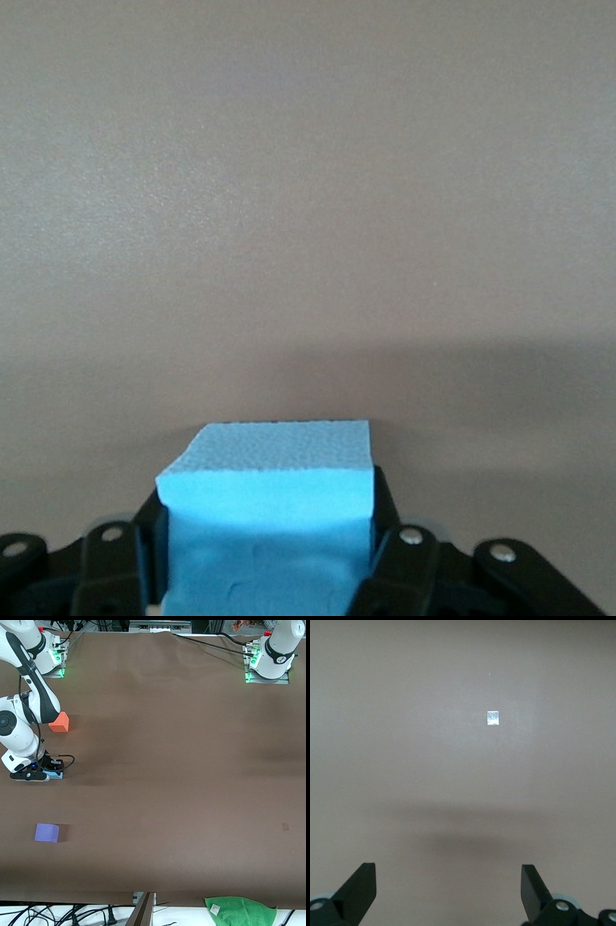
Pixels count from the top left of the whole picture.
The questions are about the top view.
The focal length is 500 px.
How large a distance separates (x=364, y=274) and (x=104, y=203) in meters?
0.100

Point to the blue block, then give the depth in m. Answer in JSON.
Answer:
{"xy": [269, 494], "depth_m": 0.129}

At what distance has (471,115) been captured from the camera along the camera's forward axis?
0.178 metres

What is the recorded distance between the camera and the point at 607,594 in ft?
0.610

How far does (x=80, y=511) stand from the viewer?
0.625ft

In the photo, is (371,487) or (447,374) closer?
(371,487)

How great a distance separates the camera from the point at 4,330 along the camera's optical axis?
187mm

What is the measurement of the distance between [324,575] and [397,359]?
0.263 feet

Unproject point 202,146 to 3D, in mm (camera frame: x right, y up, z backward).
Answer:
(-39, 59, -181)

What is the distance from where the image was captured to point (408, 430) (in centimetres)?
18.5

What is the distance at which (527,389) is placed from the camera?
183mm

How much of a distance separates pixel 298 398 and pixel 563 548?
11.6 centimetres

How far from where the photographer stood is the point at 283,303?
18.4cm

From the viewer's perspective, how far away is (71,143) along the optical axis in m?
0.183

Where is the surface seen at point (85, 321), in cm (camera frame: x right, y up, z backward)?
(-8.3, -0.5, -18.6)

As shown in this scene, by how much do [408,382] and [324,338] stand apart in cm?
3.6
